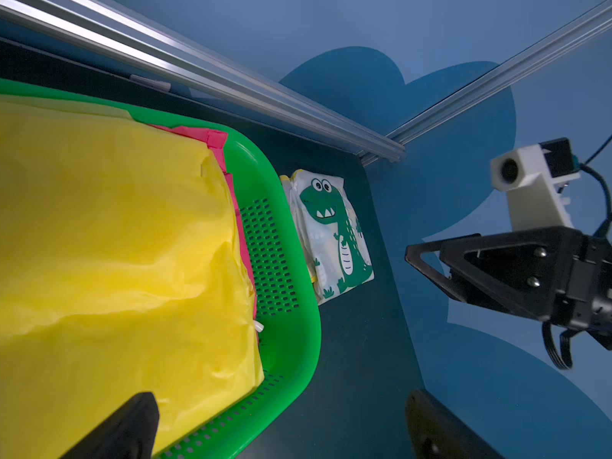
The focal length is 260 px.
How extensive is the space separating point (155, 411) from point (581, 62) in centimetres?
79.3

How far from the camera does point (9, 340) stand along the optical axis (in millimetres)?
129

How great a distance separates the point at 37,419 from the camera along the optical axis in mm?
127

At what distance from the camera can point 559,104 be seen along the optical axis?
547 millimetres

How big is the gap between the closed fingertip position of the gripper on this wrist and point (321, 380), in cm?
35.4

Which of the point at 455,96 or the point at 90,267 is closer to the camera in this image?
the point at 90,267

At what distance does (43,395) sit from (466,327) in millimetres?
749

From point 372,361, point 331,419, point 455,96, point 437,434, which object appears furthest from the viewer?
point 455,96

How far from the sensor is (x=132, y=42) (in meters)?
0.240

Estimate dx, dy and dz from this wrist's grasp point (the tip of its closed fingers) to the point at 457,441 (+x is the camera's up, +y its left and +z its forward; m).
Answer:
(0.003, -0.046, -0.026)

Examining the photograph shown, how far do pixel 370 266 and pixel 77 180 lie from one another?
48.9cm

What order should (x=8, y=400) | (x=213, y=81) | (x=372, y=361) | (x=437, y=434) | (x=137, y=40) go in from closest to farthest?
1. (x=437, y=434)
2. (x=8, y=400)
3. (x=137, y=40)
4. (x=213, y=81)
5. (x=372, y=361)

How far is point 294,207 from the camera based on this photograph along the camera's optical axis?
0.414 metres

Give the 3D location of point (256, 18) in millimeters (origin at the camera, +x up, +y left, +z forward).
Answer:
(239, 61, 315)

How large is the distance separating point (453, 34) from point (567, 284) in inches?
16.52

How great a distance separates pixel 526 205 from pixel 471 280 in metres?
0.098

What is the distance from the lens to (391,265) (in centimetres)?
72.1

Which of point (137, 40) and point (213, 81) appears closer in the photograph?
point (137, 40)

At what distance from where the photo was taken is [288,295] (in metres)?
0.294

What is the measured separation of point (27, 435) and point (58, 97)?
0.193m

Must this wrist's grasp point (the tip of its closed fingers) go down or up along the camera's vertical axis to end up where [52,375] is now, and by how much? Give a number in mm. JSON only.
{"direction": "down", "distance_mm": 27}

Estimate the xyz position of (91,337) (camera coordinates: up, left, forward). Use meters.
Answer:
(-0.066, 0.140, 0.154)

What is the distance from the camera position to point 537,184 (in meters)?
0.237

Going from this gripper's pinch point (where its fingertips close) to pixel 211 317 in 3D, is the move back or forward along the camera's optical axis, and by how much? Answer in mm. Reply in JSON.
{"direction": "forward", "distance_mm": 119}

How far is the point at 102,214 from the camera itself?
160 millimetres

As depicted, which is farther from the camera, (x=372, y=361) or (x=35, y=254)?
(x=372, y=361)

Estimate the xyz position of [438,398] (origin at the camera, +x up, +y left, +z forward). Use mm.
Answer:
(-412, -343, 684)
